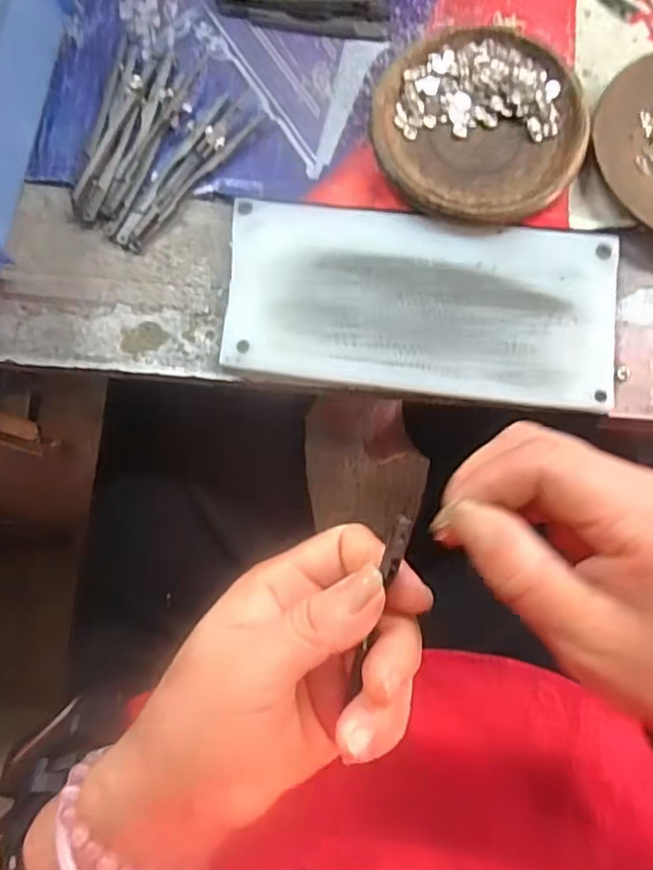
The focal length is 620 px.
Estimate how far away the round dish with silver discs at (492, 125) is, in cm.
33.2
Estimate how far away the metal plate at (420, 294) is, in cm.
31.8
